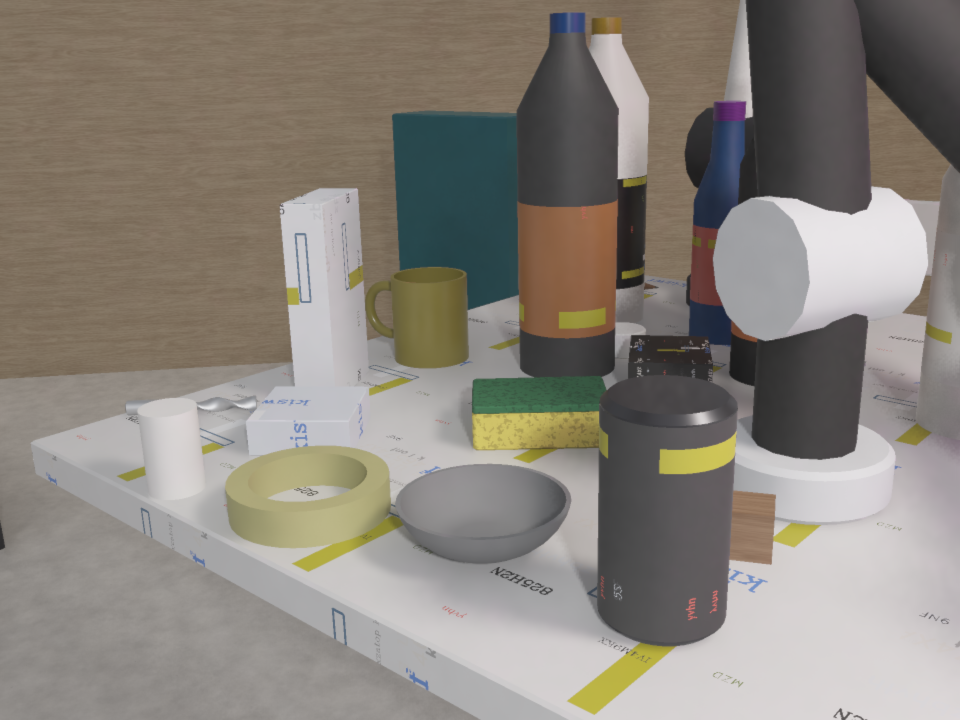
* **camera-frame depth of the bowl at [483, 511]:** 24.7 inches
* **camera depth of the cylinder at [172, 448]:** 25.9 inches
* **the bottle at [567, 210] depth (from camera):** 33.1 inches
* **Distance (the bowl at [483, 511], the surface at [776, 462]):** 7.3 inches
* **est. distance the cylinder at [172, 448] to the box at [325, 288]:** 8.1 inches
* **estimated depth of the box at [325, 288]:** 31.9 inches
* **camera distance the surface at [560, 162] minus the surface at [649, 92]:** -122.2 inches
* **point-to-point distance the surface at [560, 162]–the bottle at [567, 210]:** 1.6 inches
